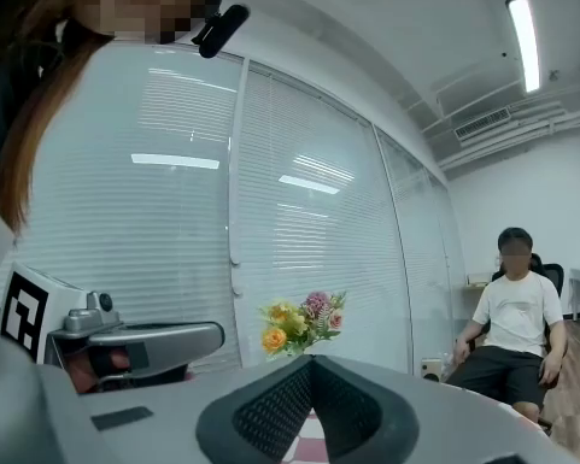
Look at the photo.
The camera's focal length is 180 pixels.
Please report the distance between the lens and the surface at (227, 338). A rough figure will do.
~51 cm.

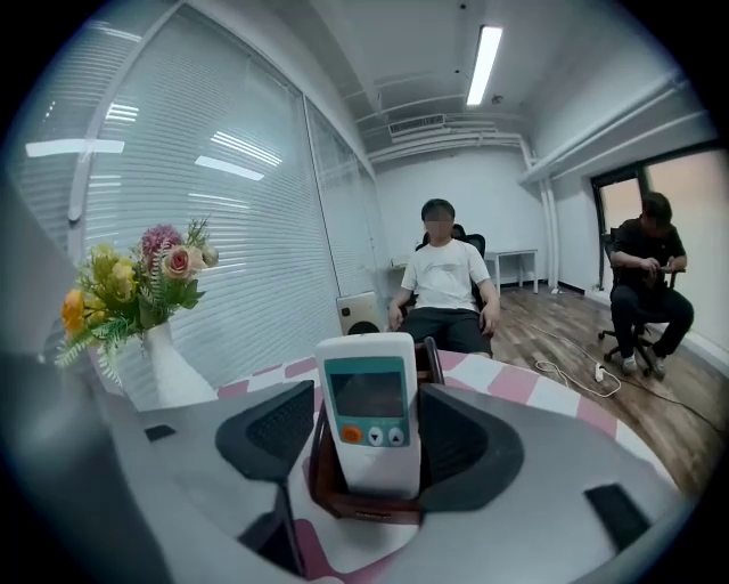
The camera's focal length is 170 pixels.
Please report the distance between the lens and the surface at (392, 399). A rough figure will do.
~7 cm.

